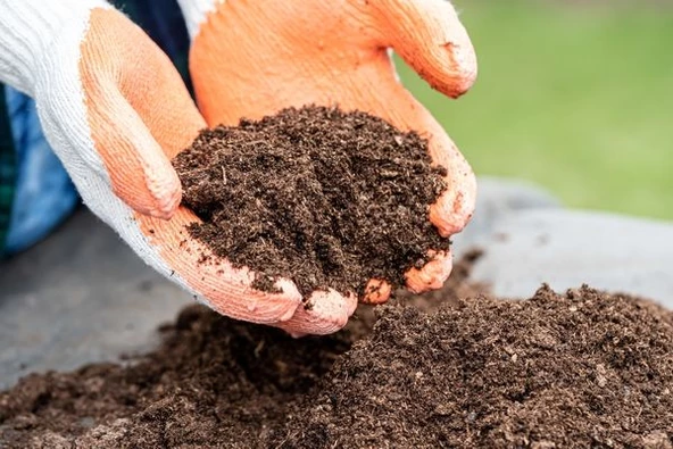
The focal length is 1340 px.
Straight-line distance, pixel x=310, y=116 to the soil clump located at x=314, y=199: 6.2 cm.
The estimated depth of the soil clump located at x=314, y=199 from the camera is 66.8 cm.
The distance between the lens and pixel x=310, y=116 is 71.1 cm.
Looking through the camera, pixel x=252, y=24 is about 76.1 cm away.
